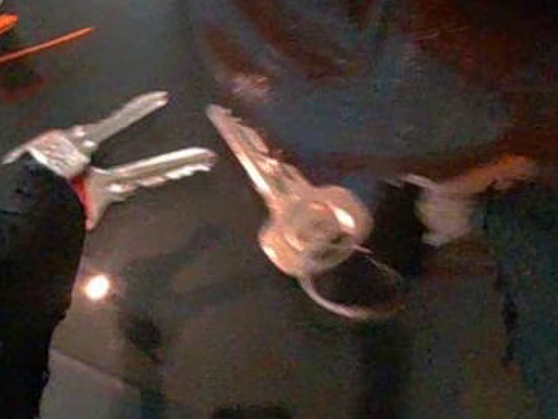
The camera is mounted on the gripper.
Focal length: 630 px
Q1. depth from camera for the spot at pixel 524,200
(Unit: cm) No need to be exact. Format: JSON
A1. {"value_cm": 9}

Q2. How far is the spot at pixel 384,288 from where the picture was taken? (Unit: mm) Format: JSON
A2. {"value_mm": 157}

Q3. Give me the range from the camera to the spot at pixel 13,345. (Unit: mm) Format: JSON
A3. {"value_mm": 73}

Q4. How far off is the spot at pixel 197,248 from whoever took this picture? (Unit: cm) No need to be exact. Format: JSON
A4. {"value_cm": 16}

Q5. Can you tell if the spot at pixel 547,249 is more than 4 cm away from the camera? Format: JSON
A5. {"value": true}

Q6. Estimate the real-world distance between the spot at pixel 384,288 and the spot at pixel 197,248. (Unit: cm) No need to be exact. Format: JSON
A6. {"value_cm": 5}

